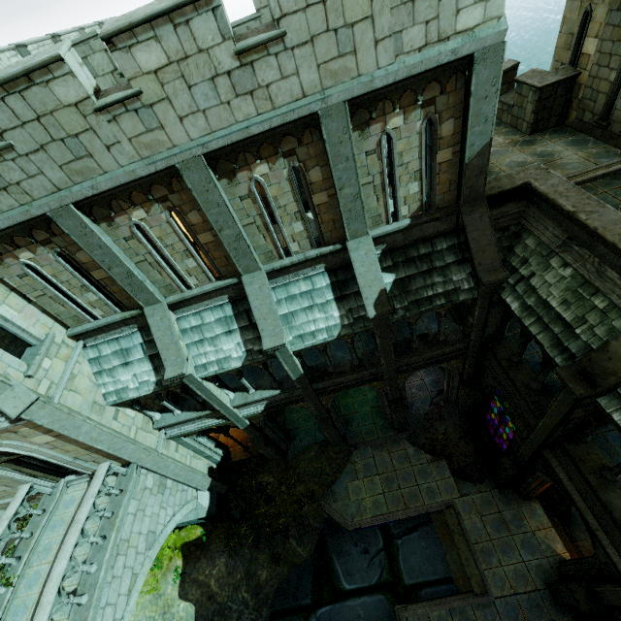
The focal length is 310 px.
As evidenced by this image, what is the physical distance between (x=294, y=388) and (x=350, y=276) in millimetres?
4948

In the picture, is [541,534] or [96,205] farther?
[541,534]

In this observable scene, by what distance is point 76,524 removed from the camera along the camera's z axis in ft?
29.5

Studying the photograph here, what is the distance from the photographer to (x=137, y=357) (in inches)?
404

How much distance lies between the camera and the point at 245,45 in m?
5.43

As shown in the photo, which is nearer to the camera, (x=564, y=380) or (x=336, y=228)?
(x=564, y=380)

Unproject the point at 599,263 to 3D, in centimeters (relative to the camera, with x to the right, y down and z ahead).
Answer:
(655, -107, 705)

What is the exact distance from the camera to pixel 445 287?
9352mm

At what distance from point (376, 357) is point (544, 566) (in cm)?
982

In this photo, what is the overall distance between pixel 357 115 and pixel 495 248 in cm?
509

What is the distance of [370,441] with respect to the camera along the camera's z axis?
15688 millimetres

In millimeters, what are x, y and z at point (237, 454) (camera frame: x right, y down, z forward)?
(-3871, 7614, 16406)

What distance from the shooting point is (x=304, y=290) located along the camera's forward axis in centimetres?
962

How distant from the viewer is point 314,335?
981 cm

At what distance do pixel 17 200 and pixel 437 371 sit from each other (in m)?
17.8

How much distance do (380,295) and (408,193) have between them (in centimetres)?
281

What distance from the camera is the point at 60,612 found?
28.8 ft

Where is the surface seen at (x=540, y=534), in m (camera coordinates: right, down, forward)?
(8.88, 8.62, 11.96)

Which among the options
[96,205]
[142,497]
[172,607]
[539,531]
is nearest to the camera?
[96,205]

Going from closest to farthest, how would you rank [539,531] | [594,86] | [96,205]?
[96,205]
[594,86]
[539,531]

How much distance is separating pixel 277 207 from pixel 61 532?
12905mm

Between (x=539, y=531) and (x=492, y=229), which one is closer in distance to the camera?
(x=492, y=229)

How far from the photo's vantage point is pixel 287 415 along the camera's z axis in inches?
699
